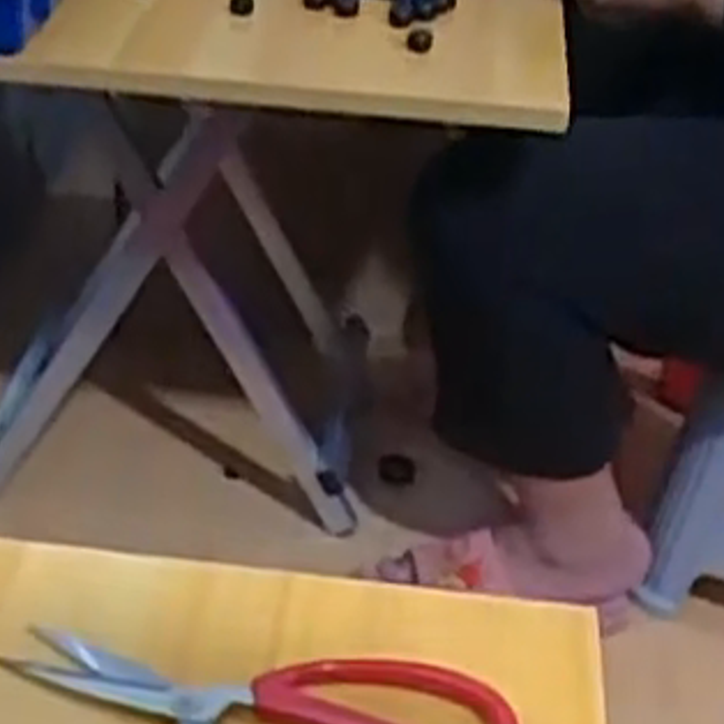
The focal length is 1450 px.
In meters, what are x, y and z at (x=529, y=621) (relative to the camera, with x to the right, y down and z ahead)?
(0.060, 0.093, 0.520)

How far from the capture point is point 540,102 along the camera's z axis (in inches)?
38.32

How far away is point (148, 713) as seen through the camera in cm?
45.7

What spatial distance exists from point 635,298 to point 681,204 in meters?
0.083

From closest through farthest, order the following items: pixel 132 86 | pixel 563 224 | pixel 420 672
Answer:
pixel 420 672 < pixel 132 86 < pixel 563 224

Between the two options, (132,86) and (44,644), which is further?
(132,86)

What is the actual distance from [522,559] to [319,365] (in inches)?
13.32

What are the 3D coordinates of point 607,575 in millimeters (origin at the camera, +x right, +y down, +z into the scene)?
(213, 186, 1273)

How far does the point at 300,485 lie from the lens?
1401mm

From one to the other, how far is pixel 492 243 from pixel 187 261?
285 mm

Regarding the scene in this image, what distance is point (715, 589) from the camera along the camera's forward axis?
131.1 centimetres

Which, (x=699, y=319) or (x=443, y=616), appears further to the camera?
(x=699, y=319)

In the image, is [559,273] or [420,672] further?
[559,273]

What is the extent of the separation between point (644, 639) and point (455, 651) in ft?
2.781

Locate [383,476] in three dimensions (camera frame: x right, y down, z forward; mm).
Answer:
(22, 118, 1502)

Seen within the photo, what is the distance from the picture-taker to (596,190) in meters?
1.139

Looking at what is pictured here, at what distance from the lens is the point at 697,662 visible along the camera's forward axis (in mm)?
1283

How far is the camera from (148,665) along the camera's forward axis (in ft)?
1.584

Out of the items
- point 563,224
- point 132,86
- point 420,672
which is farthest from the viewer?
point 563,224

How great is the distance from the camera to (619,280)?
1.166 metres

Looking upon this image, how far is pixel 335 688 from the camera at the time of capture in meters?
0.470

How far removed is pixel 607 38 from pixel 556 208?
129mm

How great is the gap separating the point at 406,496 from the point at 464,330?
380 mm
